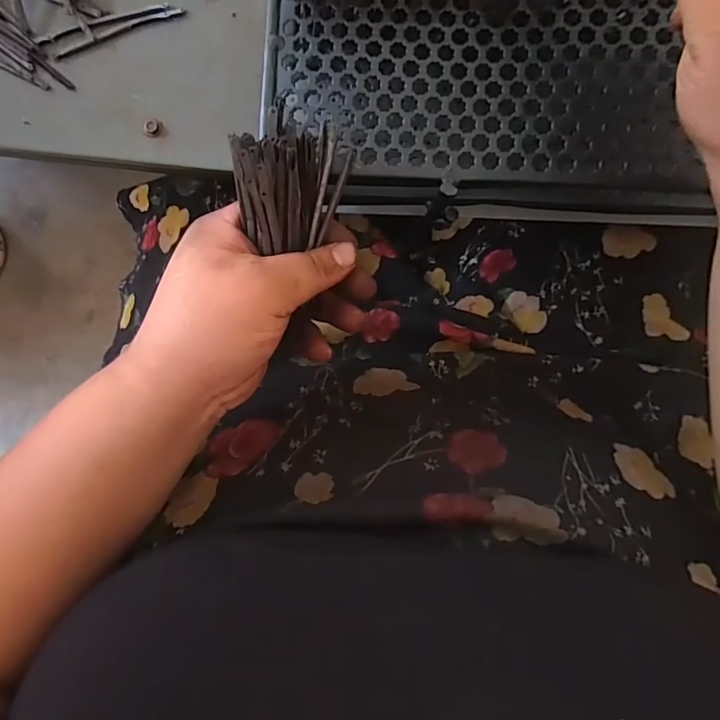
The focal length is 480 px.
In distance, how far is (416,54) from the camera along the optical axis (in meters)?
0.23

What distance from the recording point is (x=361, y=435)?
11.10 inches

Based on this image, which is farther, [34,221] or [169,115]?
[34,221]

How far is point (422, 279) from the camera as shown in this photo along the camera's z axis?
0.42 metres

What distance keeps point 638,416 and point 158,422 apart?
309mm

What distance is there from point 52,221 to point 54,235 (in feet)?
0.08

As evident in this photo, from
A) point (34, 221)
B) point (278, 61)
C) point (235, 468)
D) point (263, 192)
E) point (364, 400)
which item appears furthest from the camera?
point (34, 221)

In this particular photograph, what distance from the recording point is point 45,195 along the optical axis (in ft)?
2.48

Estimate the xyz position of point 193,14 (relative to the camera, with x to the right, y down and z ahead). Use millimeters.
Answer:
(-115, -239, 298)

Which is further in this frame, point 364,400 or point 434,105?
point 364,400

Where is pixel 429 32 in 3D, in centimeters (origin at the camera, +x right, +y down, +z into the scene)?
(3.4, -16.3, 23.1)

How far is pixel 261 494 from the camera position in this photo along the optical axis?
0.842ft

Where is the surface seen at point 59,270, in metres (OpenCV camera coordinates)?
(-0.544, -0.162, 0.791)

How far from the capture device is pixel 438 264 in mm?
425

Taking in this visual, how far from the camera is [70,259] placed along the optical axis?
0.79 metres

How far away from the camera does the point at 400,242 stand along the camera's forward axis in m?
0.44

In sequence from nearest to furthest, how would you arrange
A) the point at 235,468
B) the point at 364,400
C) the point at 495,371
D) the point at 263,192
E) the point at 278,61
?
the point at 263,192 < the point at 278,61 < the point at 235,468 < the point at 364,400 < the point at 495,371

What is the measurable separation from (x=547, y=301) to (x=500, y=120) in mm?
170

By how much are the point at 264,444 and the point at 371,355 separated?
0.11m

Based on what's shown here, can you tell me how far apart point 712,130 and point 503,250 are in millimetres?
224

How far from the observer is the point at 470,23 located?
0.765 ft

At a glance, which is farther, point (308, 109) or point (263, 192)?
point (308, 109)
